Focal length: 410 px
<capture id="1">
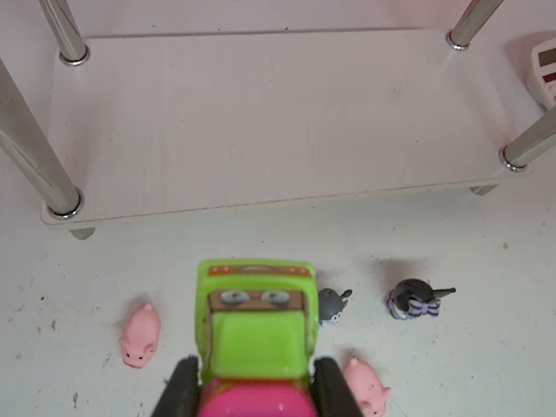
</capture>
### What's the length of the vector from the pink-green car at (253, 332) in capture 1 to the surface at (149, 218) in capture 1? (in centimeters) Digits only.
30.3

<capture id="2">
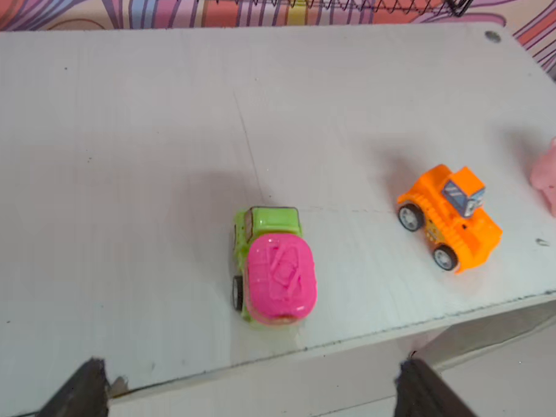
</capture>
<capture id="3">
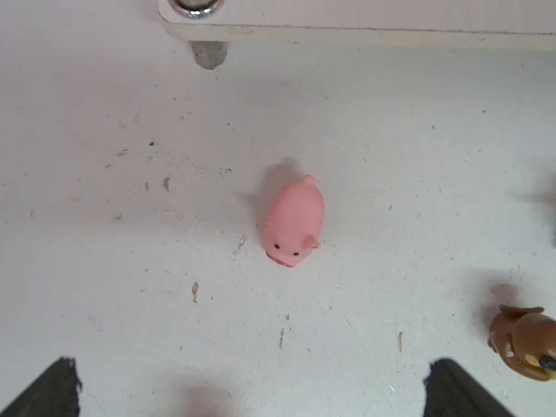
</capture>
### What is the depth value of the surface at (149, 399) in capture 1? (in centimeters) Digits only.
37.7

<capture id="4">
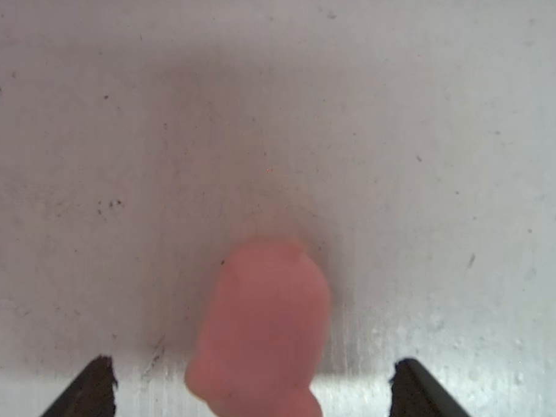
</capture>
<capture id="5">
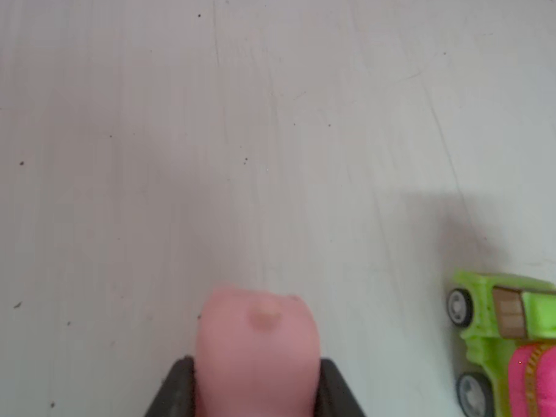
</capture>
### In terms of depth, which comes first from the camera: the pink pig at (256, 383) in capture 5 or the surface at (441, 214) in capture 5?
pink pig at (256, 383) in capture 5

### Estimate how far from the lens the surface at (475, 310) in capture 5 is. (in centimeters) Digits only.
13.3

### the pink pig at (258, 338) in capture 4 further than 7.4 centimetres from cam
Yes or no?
Yes.

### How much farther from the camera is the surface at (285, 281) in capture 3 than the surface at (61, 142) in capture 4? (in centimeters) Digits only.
14.2

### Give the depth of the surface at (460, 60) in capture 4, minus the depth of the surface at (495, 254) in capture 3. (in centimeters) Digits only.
-15.1

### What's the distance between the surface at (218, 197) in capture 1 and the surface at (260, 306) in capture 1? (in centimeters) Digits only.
29.6

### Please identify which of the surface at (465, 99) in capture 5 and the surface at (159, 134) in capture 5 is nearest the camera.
surface at (159, 134) in capture 5

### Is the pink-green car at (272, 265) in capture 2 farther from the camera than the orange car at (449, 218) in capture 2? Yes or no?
No.

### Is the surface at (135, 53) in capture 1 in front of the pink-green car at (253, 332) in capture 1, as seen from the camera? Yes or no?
No.

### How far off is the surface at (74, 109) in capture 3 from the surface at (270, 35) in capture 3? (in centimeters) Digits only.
14.0

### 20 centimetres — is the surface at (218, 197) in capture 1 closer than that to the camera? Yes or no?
No.

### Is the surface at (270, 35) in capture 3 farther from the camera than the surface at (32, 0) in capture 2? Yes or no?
No.

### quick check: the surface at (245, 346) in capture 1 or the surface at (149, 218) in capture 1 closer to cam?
surface at (245, 346) in capture 1

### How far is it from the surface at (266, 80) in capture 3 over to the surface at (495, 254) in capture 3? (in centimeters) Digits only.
17.4

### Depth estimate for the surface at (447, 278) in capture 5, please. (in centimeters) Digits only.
14.8

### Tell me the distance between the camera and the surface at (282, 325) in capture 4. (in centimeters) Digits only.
9.9

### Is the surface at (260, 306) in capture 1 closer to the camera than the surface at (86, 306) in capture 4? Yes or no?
Yes.

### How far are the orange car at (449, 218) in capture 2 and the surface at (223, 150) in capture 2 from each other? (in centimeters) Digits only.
11.4

